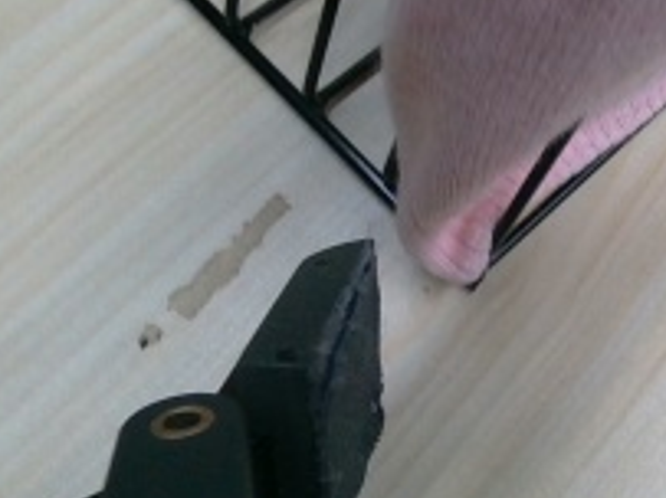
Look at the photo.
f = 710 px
(1) Please report the distance between the lens and the point at (x=355, y=427). [cm] Just the number.
Solution: 8.9
(2) Which is nearer to the camera, would you say: the point at (x=431, y=86) or the point at (x=24, y=280)?
Solution: point at (x=431, y=86)
(3) What is the depth value of the point at (x=585, y=132) (cm)? Just the number.
Solution: 17.9
